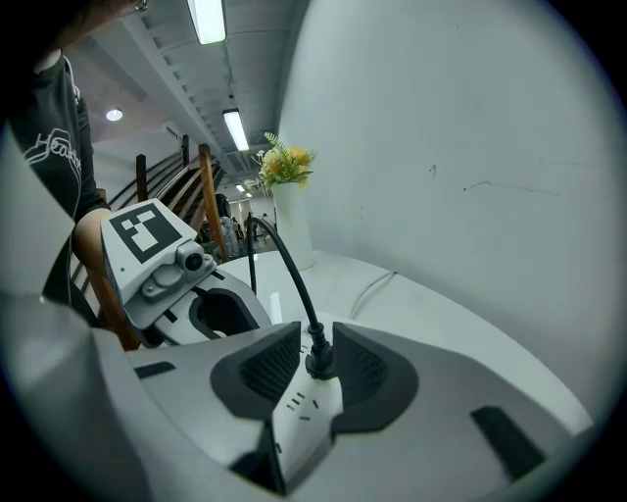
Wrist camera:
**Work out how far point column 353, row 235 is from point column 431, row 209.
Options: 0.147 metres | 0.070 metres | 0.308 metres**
0.308 metres

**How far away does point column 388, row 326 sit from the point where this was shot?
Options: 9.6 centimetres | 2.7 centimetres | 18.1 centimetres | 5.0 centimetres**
18.1 centimetres

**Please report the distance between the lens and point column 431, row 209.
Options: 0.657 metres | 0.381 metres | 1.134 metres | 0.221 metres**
0.221 metres

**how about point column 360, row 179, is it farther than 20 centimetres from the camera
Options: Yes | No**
Yes

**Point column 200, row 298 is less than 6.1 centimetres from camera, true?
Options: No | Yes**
No

